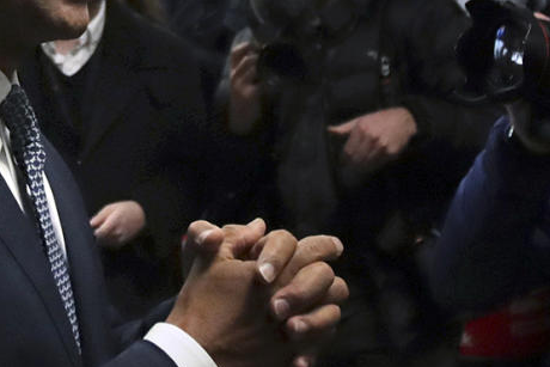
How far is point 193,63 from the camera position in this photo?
2489 mm

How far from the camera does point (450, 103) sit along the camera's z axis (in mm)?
2184

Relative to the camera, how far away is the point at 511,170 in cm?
154

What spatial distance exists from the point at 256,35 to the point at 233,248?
1.18 meters

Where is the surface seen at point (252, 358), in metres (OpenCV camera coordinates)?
(-0.02, 0.15, 1.08)

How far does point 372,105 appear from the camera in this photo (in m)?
2.21

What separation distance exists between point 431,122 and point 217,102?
16.2 inches

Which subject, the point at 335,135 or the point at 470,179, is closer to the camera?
the point at 470,179

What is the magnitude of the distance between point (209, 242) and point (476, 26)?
57 centimetres

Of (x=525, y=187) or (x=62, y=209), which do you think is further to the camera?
(x=525, y=187)

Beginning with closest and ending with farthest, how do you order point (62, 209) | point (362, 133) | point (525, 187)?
1. point (62, 209)
2. point (525, 187)
3. point (362, 133)

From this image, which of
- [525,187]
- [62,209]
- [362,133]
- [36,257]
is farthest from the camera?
[362,133]

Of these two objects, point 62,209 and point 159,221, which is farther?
point 159,221

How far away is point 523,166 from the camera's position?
1537 millimetres

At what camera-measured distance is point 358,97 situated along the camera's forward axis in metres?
2.21

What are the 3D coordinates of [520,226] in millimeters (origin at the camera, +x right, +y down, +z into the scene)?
(298, 52, 1553)

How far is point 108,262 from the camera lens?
233cm

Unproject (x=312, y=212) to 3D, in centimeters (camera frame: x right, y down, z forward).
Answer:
(7, 5, 221)

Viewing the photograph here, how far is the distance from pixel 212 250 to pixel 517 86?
0.48m

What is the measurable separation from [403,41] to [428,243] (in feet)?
1.16

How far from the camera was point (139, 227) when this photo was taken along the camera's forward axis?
90.5 inches

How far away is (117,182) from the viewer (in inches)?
92.5

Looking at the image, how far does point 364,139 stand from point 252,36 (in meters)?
0.28
